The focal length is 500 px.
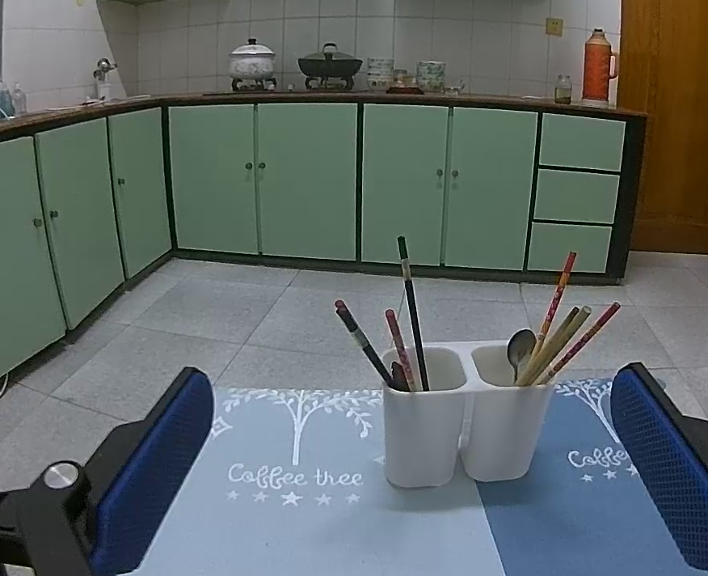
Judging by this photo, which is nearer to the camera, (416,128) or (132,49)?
(416,128)

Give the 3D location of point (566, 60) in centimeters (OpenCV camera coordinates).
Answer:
(105.7, -112.9, 212.8)

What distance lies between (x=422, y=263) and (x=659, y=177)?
1.43 metres

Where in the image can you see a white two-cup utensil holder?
[465,433]

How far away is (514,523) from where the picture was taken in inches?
15.65

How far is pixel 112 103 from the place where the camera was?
5.978 feet

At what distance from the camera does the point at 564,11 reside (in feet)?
6.65

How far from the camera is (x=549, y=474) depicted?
44.8 cm

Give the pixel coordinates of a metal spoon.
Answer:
(521, 352)

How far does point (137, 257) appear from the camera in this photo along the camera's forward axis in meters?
2.05

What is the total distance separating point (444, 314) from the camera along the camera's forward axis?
186.4 centimetres

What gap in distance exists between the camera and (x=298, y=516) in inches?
16.43

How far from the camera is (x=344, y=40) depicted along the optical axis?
2302 mm

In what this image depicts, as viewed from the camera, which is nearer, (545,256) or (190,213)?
(545,256)

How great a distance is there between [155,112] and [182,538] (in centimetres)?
208.3

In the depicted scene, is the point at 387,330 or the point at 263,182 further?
the point at 263,182

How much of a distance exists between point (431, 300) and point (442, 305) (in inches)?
2.10

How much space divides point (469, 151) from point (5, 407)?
76.59 inches

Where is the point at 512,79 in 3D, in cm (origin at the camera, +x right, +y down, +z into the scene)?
(78.3, -103.1, 222.3)

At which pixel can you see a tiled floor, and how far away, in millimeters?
(267, 307), 1924 millimeters
